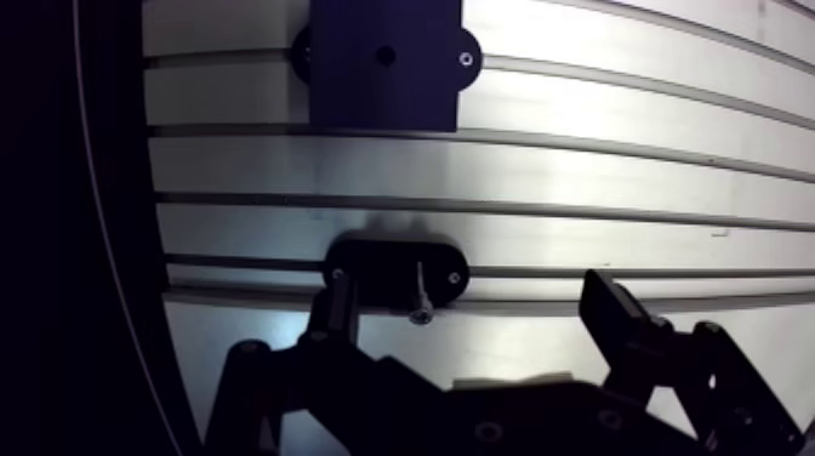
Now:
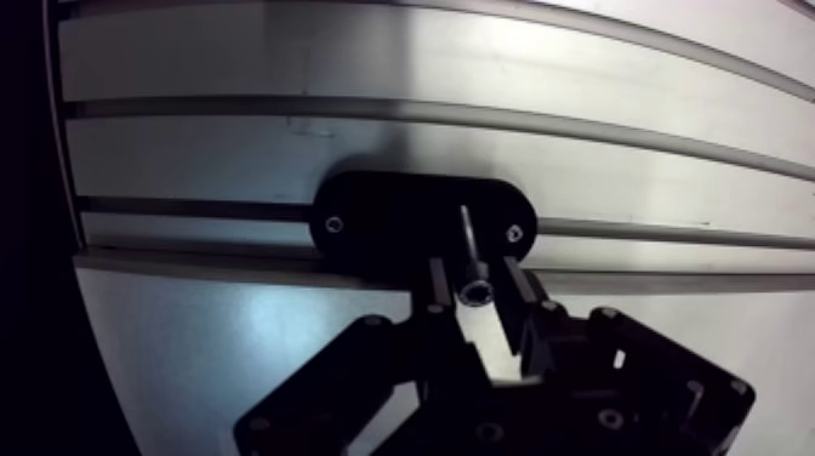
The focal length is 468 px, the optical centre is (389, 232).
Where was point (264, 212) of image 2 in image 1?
[294, 265]
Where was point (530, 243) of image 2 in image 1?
[465, 283]
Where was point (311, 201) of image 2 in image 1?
[323, 259]
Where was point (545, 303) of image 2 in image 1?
on the gripper
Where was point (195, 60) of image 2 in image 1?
[247, 170]
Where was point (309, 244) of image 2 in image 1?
[322, 285]
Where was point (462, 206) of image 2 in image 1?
[418, 262]
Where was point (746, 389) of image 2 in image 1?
on the gripper
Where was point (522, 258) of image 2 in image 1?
[460, 293]
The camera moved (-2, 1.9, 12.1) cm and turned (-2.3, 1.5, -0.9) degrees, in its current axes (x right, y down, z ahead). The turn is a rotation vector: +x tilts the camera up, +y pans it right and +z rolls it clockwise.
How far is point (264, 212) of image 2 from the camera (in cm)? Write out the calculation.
In image 1: (294, 265)
Lens distortion: small
Corrected for the turn = (294, 265) rotated by (2.3, -1.5, 0.9) degrees = (281, 245)
Disparity in y = 245 - 212 = 33 px
Pixels from centre = 245 - 232 = 13 px
Depth = (focal length * move down - pixels from centre * move ahead) / disparity = (468 * 1.9 - 13 * 12.1) / 33 = (889.2 - 157.3) / 33 = 731.9 / 33 = 22.2 cm
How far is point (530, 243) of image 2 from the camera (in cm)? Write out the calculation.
In image 1: (465, 283)
Lens distortion: small
Corrected for the turn = (465, 283) rotated by (2.3, -1.5, 0.9) degrees = (452, 265)
Disparity in x = 452 - 530 = -78 px
Pixels from centre = 452 - 389 = 63 px
Depth = (focal length * move right - pixels from centre * move ahead) / disparity = (468 * (-2) - 63 * 12.1) / (-78) = (-936 - 762.3) / (-78) = -1698.3 / (-78) = 21.8 cm
